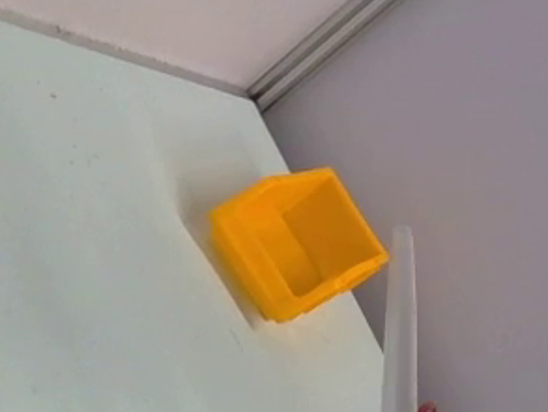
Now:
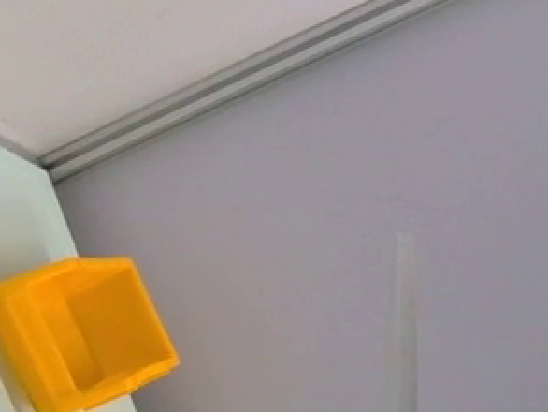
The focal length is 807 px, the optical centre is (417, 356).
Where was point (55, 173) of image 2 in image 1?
[262, 100]
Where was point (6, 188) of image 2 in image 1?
[218, 124]
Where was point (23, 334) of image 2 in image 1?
[241, 251]
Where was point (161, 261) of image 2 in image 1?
[366, 165]
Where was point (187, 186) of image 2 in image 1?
[379, 87]
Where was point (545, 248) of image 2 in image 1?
out of view
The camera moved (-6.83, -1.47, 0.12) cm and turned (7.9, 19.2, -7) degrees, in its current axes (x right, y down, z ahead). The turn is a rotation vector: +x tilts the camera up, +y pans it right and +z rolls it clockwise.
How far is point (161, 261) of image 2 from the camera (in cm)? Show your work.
Same point in image 1: (366, 165)
Lens distortion: small
Corrected for the turn = (366, 165) rotated by (-7.9, -19.2, 7) degrees = (102, 248)
Disparity in x = 102 − 161 = -59 px
Pixels from centre = 102 − 417 = -315 px
Depth = (focal length × move right − pixels from centre × move ahead) / disparity = (807 × (-6.83) − (-315) × 0.12) / (-59) = (-5511.81 − (-37.8)) / (-59) = -5474.01 / (-59) = 92.8 cm
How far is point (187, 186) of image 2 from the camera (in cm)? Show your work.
Same point in image 1: (379, 87)
Lens distortion: small
Corrected for the turn = (379, 87) rotated by (-7.9, -19.2, 7) degrees = (129, 173)
Disparity in x = 129 − 187 = -58 px
Pixels from centre = 129 − 417 = -288 px
Depth = (focal length × move right − pixels from centre × move ahead) / disparity = (807 × (-6.83) − (-288) × 0.12) / (-58) = (-5511.81 − (-34.56)) / (-58) = -5477.25 / (-58) = 94.4 cm
